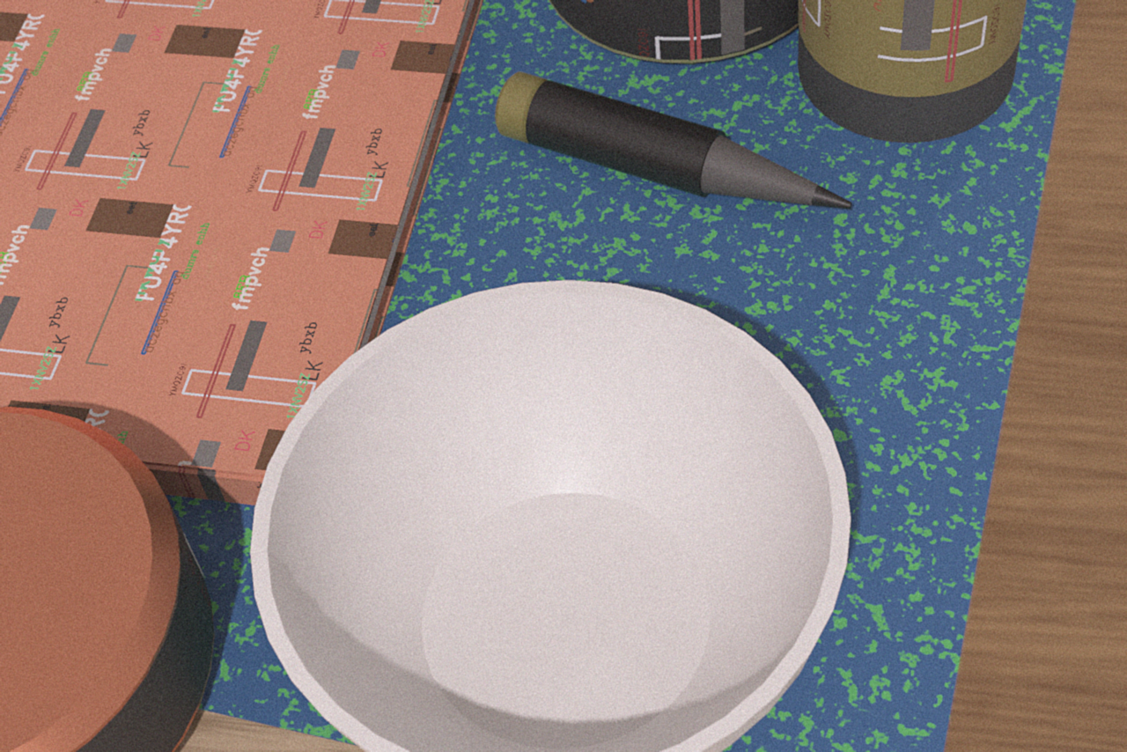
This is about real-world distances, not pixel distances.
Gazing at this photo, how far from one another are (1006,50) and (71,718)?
0.810 feet

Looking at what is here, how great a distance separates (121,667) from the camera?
327mm

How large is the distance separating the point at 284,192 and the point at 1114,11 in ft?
3.504

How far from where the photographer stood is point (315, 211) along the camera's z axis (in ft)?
1.374

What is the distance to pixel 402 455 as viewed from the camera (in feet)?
1.202

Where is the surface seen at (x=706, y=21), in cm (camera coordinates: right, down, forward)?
(3.3, -8.3, 43.5)

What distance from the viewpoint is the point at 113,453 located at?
0.354 meters

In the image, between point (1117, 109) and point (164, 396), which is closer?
point (164, 396)

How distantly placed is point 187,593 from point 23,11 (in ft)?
0.628

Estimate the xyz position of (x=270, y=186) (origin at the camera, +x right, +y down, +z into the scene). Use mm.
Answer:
(-67, -43, 425)

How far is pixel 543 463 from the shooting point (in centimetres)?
37.6

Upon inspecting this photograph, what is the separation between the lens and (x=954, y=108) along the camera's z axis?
1.386ft

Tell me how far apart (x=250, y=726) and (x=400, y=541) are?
0.045 m

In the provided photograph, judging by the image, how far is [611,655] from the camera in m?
0.354

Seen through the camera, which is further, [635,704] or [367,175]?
[367,175]

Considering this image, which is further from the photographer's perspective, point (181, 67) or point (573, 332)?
point (181, 67)

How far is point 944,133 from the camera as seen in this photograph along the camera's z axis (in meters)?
0.428
